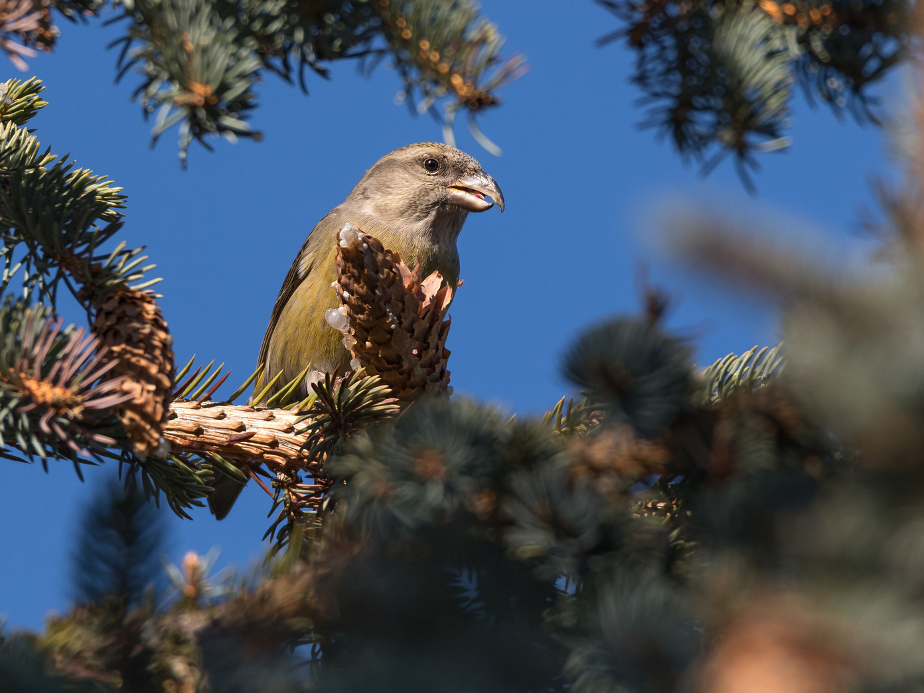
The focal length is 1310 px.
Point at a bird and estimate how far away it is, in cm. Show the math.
Position in the image: (401, 224)
Edge pixels: (211, 510), (459, 153)
Size in pixels = √((459 - 211)² + (510 - 153)²) = 435 px
Physical size ≈ 14.5 cm
Distance from the camera = focal length · physical size / size in pixels = 1310 · 14.5 / 435 = 43.7 cm
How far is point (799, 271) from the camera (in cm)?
16.9
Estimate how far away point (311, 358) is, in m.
0.376
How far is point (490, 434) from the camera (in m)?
0.198
